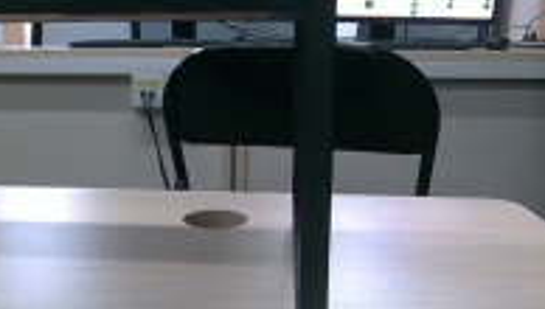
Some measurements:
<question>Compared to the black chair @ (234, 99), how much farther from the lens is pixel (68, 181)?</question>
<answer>Pixel (68, 181) is farther by 0.61 m.</answer>
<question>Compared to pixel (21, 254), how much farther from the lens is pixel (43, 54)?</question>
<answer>Pixel (43, 54) is farther by 1.15 m.</answer>
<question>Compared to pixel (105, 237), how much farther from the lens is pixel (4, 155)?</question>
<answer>Pixel (4, 155) is farther by 1.15 m.</answer>
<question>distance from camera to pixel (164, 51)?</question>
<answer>Pixel (164, 51) sits about 1.59 m away.</answer>
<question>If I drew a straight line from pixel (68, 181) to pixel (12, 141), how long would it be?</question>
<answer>I'd say 0.18 m.</answer>
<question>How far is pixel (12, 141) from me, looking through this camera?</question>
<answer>1.61 m or so.</answer>
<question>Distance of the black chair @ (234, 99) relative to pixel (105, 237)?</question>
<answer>About 0.57 m apart.</answer>
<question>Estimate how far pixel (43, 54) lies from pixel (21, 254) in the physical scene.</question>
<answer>roughly 1.26 m</answer>
